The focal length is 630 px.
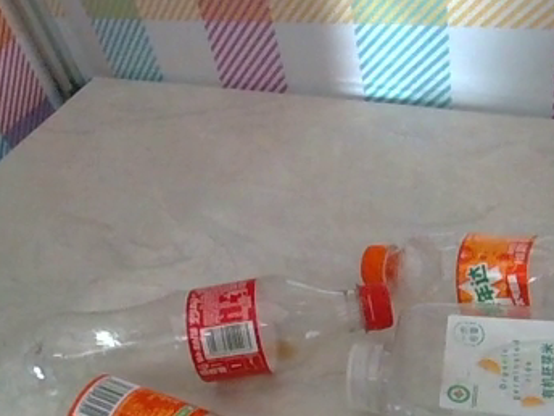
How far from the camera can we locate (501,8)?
1.701 ft

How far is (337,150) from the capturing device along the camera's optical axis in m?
0.584

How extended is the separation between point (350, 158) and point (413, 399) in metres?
0.282

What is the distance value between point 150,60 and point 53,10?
145 mm

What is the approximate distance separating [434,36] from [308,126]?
0.142 metres

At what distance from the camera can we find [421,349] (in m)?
0.349

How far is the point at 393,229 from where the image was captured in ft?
1.627

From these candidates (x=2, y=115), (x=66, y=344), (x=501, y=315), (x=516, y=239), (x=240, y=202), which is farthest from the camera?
(x=2, y=115)

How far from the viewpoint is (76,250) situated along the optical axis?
564 mm

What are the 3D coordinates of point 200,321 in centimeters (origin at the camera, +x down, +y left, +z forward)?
(7.1, 4.8, 39.0)

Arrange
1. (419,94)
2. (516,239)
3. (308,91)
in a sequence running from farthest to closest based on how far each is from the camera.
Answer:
(308,91) → (419,94) → (516,239)

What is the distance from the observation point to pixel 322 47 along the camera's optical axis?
24.66 inches

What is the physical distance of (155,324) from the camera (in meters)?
0.405

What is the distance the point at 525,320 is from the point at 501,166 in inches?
7.94

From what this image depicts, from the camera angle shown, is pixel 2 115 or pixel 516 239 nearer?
pixel 516 239

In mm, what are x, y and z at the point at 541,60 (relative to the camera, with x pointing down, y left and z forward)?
(-121, -217, 530)

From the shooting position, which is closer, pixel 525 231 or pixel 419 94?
pixel 525 231

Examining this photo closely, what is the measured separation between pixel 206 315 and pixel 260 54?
359mm

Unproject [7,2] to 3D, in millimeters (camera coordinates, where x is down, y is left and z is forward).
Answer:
(-252, 331, 765)

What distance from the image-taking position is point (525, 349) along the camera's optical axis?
33.8 cm

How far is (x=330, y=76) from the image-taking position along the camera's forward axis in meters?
0.644

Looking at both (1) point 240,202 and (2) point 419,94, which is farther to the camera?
(2) point 419,94

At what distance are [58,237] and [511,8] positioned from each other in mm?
438
